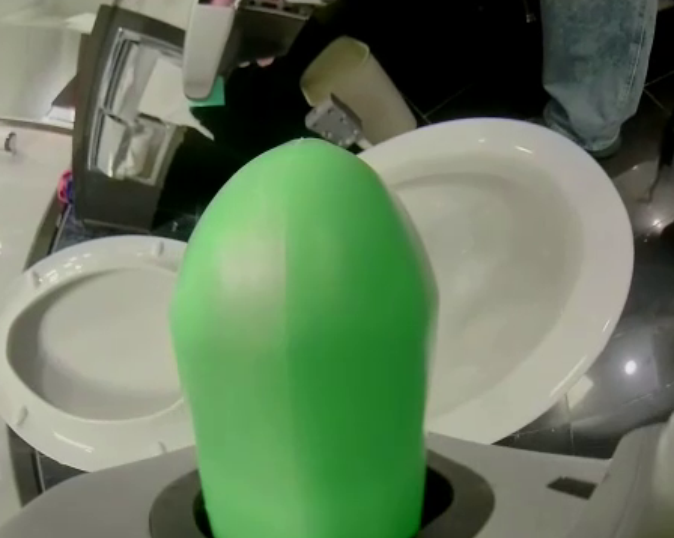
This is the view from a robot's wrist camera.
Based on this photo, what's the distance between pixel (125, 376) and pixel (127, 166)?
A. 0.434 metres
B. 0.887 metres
A
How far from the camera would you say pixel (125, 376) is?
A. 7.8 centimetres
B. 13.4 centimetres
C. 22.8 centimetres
C
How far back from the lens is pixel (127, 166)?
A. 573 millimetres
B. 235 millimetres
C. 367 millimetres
C
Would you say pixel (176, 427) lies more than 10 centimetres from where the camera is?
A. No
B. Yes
B
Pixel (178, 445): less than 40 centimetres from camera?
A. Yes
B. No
A
